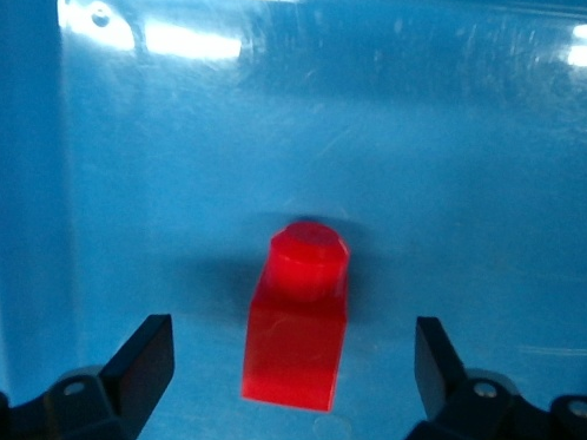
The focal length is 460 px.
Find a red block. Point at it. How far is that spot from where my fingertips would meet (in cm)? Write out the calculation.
Where the fingertips would meet: at (293, 347), depth ≈ 16.4 cm
Red block: at (294, 336), depth ≈ 14.3 cm
Ahead = object depth − fingertip depth = 14.3 − 16.4 = -2.1 cm
Right of the fingertips ≈ 0.2 cm
Down from the fingertips ≈ -1.2 cm
Distance = √(ahead² + right² + down²) = √((-2.1)² + 0.2² + (-1.2)²) = 2.4 cm
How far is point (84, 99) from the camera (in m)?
0.154
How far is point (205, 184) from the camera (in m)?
0.161
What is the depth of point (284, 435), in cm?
19.2
